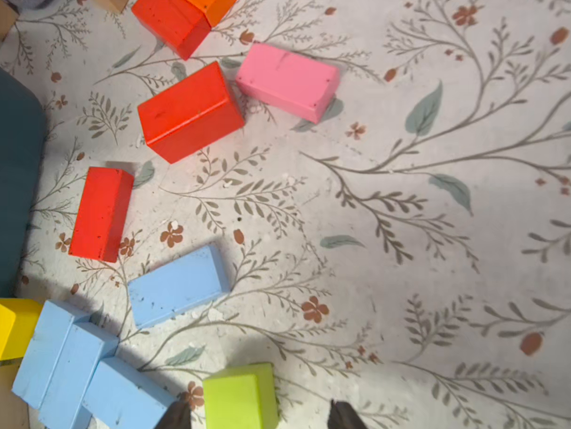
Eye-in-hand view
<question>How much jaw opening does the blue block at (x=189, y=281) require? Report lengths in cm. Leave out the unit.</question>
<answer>3.0</answer>
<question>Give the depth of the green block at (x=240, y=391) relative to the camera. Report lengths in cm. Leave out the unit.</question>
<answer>15.5</answer>
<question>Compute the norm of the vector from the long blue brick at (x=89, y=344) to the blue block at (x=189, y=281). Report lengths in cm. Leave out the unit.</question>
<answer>7.8</answer>
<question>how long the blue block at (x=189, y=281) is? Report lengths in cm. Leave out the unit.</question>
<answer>6.3</answer>
